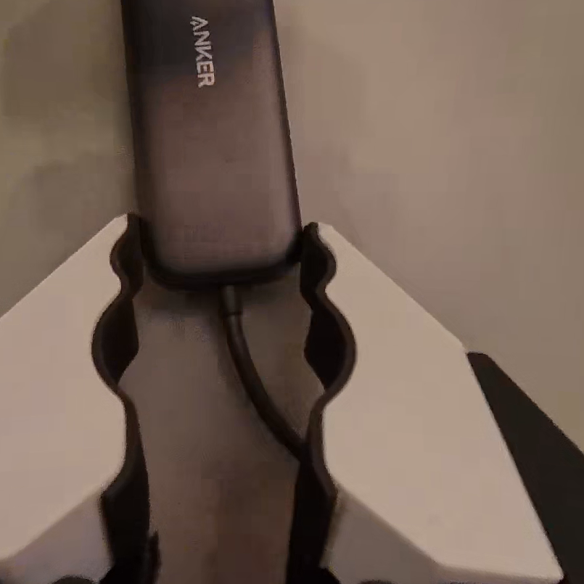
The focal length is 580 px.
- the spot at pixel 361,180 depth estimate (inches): 6.4
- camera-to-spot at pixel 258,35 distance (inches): 5.9
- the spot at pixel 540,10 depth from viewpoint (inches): 6.8
